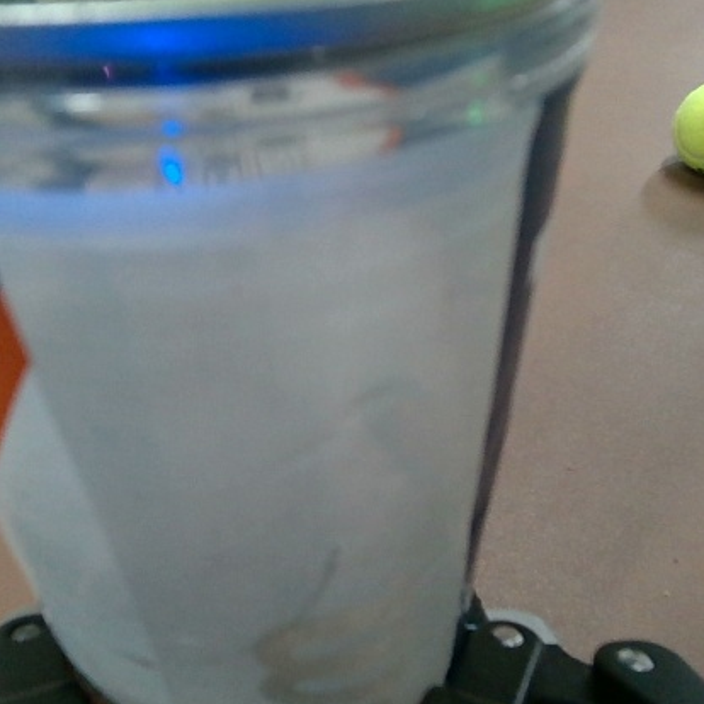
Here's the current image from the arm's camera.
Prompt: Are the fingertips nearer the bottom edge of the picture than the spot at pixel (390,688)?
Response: no

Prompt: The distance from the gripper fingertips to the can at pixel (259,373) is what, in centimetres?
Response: 11.3 cm

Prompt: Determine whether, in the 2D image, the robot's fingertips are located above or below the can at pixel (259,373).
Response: below

